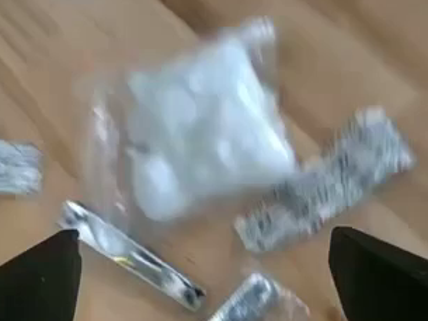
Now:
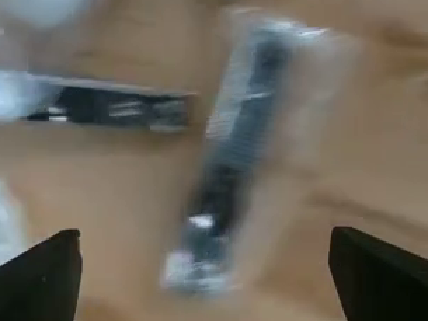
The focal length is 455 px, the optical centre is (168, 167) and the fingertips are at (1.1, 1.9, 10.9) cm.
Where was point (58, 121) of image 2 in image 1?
[128, 269]
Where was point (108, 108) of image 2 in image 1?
[160, 277]
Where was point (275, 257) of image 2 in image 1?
out of view
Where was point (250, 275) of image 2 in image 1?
out of view
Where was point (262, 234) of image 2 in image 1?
out of view
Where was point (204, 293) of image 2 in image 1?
out of view
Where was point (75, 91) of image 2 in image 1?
[146, 258]
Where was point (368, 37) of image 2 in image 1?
[316, 310]
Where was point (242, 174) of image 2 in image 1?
out of view
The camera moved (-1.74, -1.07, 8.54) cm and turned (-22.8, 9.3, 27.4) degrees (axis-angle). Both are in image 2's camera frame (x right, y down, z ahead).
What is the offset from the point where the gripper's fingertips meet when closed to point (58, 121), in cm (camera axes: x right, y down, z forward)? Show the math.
In image 1: (128, 269)
Lens distortion: small
Corrected for the turn = (128, 269) rotated by (22.8, -9.3, -27.4) degrees = (64, 117)
Parallax in x = 64 - 58 = 6 px, too small to triangulate
Depth by eye ≈ 13.0 cm
Right of the camera = (x - centre x) × depth / focal length = (58 - 168) × 13.0 / 455 = -3.1 cm
Down from the camera = (y - centre y) × depth / focal length = (121 - 167) × 13.0 / 455 = -1.3 cm
From the fingertips = (right, down, depth) - fingertips = (-3.1, -1.3, 13.0) - (1.1, 1.9, 10.9) = (-4.2, -3.2, 2.1) cm
Would closing now pinch that exact spot? no
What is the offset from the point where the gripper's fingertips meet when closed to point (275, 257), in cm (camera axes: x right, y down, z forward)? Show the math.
In image 1: out of view, so can't triangulate
Depth by eye ≈ 14.3 cm
Right of the camera = (x - centre x) × depth / focal length = (275 - 168) × 14.3 / 455 = 3.4 cm
Down from the camera = (y - centre y) × depth / focal length = (257 - 167) × 14.3 / 455 = 2.8 cm
From the fingertips = (right, down, depth) - fingertips = (3.4, 2.8, 14.3) - (1.1, 1.9, 10.9) = (2.3, 0.9, 3.4) cm
Would closing now pinch that exact spot? no
